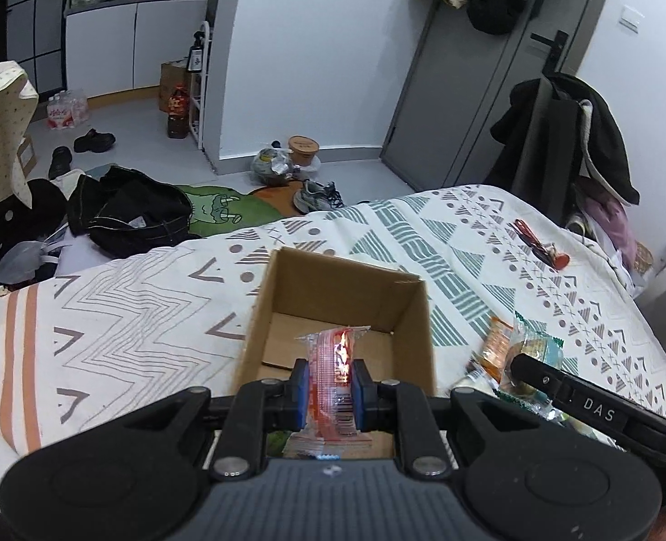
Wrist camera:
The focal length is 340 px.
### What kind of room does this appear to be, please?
A lived-in bedroom

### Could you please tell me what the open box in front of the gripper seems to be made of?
It seems to be made of brown cardboard.

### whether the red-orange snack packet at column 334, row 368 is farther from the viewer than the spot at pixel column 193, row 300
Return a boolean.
False

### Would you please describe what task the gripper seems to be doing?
The gripper seems to be moving a red and clear wrapped packet into or out of an open box.

